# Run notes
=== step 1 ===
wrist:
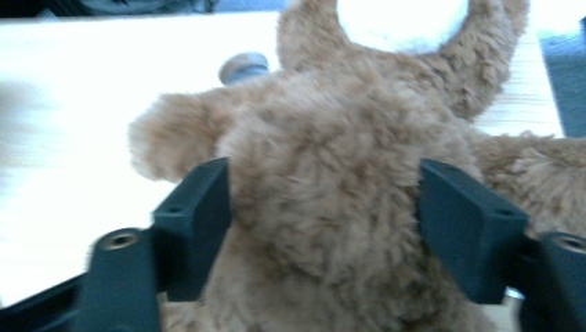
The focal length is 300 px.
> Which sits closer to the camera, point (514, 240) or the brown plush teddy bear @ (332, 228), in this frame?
point (514, 240)
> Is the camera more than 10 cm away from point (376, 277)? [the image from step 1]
No
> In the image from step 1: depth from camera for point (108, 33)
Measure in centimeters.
35.7
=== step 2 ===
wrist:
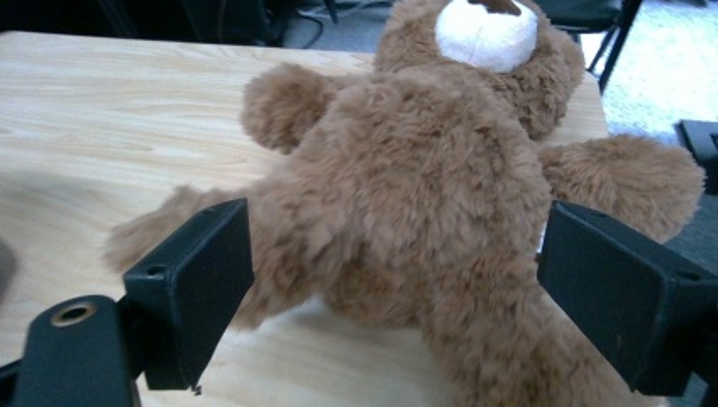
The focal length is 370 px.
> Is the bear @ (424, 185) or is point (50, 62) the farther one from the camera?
point (50, 62)
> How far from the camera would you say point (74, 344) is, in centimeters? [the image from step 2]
5.2
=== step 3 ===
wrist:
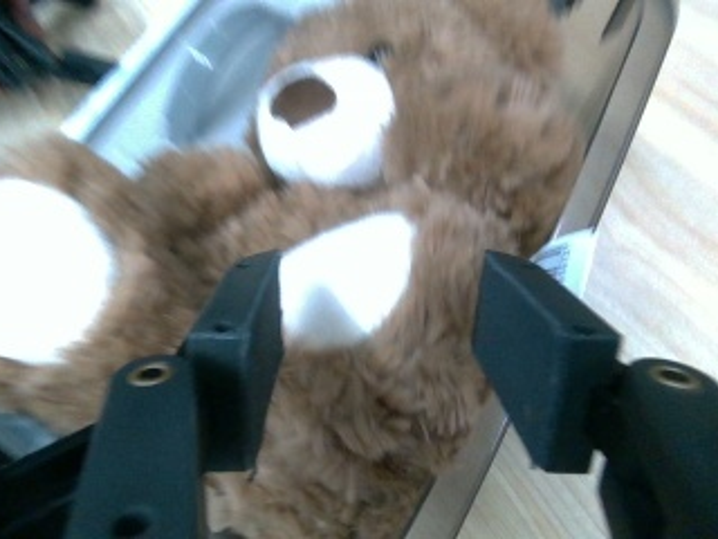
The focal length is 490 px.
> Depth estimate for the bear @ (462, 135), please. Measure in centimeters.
16.3
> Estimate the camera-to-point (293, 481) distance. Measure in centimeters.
14.1
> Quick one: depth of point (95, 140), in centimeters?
32.6
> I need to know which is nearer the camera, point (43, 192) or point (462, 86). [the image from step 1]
point (462, 86)
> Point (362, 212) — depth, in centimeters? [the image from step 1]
9.0
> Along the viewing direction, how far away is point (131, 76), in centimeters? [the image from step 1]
31.2
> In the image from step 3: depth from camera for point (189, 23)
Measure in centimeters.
36.7
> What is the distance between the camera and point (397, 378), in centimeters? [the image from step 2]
19.9
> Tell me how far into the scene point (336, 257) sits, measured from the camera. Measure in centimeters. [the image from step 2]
17.4
